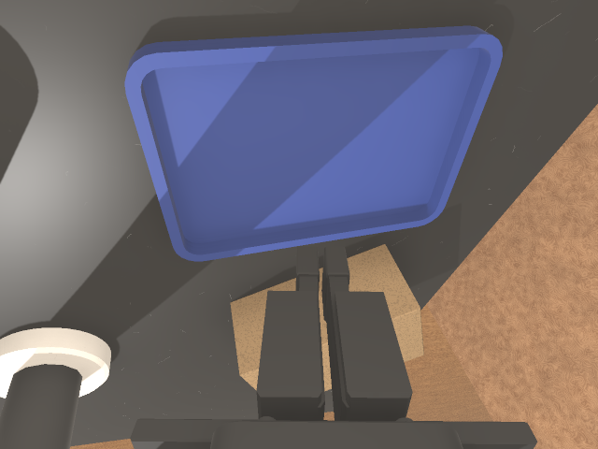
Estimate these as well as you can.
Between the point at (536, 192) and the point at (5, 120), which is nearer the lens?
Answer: point at (5, 120)
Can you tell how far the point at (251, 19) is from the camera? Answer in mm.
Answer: 179
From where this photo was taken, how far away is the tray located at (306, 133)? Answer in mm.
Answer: 225
